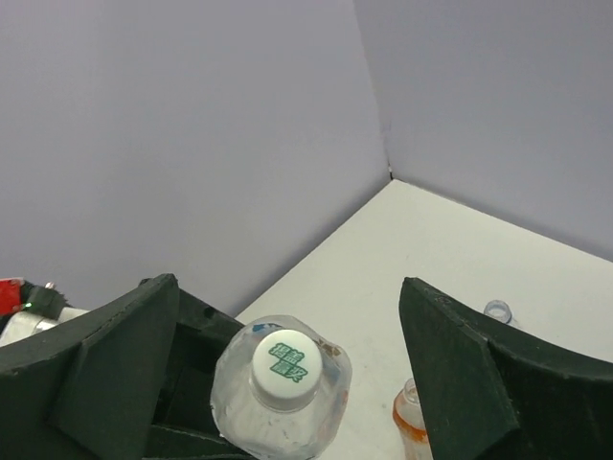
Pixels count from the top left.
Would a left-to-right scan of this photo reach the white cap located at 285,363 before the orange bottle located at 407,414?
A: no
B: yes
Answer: B
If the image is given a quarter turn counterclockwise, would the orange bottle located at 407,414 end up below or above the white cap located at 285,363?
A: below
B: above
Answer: B
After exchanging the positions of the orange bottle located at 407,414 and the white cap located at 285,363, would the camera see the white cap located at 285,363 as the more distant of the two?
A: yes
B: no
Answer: A
